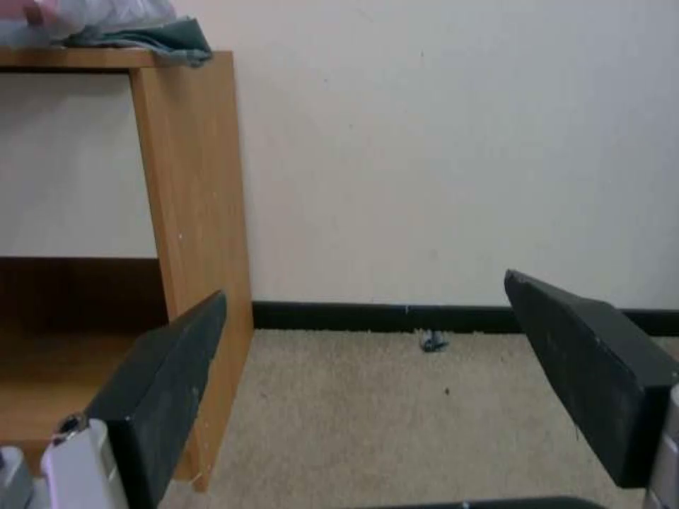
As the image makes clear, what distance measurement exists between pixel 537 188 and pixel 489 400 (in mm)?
336

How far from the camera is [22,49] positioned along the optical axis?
293 mm

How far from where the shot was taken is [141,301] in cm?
73.7

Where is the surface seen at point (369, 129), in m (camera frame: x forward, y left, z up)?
(0.659, -0.056, 0.181)

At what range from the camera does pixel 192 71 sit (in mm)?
450

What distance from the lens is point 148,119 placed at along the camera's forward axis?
34.8 cm

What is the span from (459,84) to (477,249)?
0.26 meters

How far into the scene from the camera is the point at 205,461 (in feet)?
1.68

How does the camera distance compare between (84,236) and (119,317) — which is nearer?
(84,236)

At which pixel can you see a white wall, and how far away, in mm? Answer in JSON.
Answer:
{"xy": [453, 155], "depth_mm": 676}

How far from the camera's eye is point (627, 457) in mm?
75

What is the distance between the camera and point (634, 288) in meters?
0.77

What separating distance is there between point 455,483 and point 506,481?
81 millimetres

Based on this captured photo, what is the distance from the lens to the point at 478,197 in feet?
2.31

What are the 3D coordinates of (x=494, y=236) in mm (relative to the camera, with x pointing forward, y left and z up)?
(729, -330, 28)

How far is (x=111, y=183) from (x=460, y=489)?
1.831 feet

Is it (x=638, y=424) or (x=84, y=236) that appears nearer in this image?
(x=638, y=424)

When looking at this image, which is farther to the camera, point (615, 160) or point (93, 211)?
point (615, 160)
